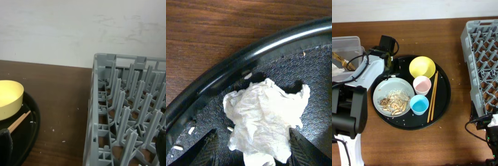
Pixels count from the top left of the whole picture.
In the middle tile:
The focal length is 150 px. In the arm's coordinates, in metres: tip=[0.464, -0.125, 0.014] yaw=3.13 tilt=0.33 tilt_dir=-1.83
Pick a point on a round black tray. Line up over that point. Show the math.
Round black tray: pixel (221, 73)
Where the gripper would land: (253, 136)
Gap right in the image ≈ -0.018 m
Gap up in the image ≈ 0.040 m
Image right, in the arm's axes = (cos(yaw), sin(yaw)) = (cos(3.13), sin(3.13)) = (-1.000, 0.012)
Image up, in the arm's axes = (-sin(yaw), cos(yaw)) = (-0.012, -1.000)
Move = gap right · image right + gap up · image up = -0.018 · (-1.000, 0.012) + 0.040 · (-0.012, -1.000) = (0.018, -0.040) m
Target = tip + move = (0.464, -0.125) + (0.018, -0.040) = (0.482, -0.165) m
Length of the move = √(0.018² + (-0.040)²) = 0.044 m
Lined up before the move (within 0.02 m)? 0.044 ≥ 0.02, so no
